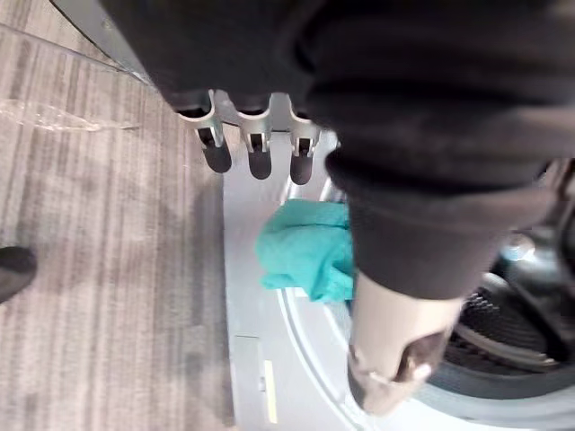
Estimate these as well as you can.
Compared with the surface at (349, 375), is the surface at (101, 254) farther from the camera? yes
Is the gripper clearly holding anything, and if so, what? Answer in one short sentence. No, the gripper's fingers don't appear to be gripping anything.
How far does the camera sit from the surface at (491, 385)? Measure in centimeters. A rough figure will do. Write numbers in words. twenty-three centimetres
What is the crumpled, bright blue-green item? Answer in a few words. A piece of cloth
What depth does the camera see the teal cloth at (305, 247) at? Measure in centimeters. A rough figure will do. Write numbers in words. thirty-four centimetres
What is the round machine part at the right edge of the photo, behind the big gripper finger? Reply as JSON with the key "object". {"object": "open drum of a washing machine or dryer"}
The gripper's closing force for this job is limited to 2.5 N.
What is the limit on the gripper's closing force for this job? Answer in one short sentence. The closing force is limited to 2.5 N.
